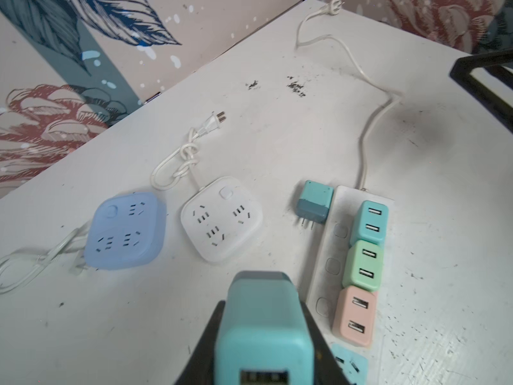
Q: If a list named the teal-and-dark plug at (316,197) as the bulky one and the white power strip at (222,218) as the compact one, would the list contain an error? Answer in JSON.
A: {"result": "yes"}
Q: Suppose a sound pulse were emitted from the camera. Which would it hit later, the teal-and-dark plug or the teal USB charger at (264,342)? Answer in JSON.
A: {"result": "the teal-and-dark plug"}
Q: Someone ordered these by distance from the lens, farthest first: the white power strip, then the teal USB charger. Is that wrong or correct? Answer in JSON.
A: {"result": "correct"}
Q: Would it be wrong to deny that the teal-and-dark plug is to the left of the white power strip, from the camera's perspective? Answer in JSON.
A: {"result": "no"}
Q: Which would need the smaller protective sleeve, the teal-and-dark plug or the white power strip? Answer in JSON.
A: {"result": "the teal-and-dark plug"}
Q: If the photo were rotated 180 degrees, which side of the teal-and-dark plug would the white power strip be on, right or left? Answer in JSON.
A: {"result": "right"}
